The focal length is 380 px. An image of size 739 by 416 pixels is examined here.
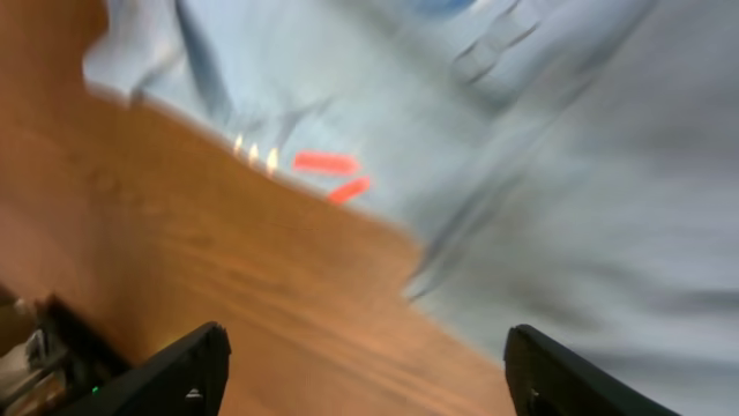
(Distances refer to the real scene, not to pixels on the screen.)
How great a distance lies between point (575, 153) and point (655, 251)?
5.1 centimetres

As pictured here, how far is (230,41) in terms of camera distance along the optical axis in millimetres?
176

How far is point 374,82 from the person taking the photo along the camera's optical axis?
18.3 centimetres

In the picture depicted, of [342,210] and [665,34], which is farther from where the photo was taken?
[342,210]

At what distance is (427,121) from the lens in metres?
0.183

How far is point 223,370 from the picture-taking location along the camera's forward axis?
93 millimetres

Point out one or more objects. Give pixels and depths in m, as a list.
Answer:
- light blue T-shirt (554, 139): 0.160 m

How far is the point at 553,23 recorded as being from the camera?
149 millimetres

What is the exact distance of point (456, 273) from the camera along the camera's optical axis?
19.5cm

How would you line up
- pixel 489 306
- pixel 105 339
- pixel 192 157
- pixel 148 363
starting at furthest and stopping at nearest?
pixel 105 339 → pixel 192 157 → pixel 489 306 → pixel 148 363

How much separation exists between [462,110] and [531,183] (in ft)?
0.150

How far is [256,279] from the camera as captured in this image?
0.885 feet

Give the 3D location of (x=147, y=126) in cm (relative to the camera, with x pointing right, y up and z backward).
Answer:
(-16.7, 6.1, -28.3)

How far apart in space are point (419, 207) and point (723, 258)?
0.124 meters

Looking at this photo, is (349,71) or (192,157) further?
(192,157)

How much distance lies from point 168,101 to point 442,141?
7.74 inches

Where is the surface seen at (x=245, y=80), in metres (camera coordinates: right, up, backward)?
(-0.060, 0.063, -0.185)

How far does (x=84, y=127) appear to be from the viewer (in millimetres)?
324
